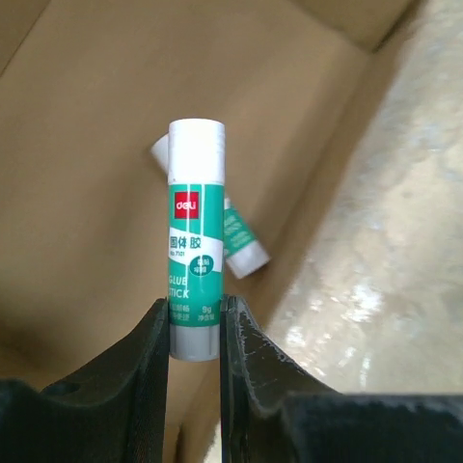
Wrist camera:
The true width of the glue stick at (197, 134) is 1.7 centimeters.
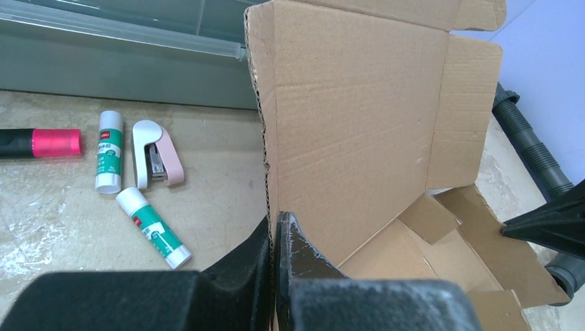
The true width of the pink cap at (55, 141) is 2.4 centimeters.
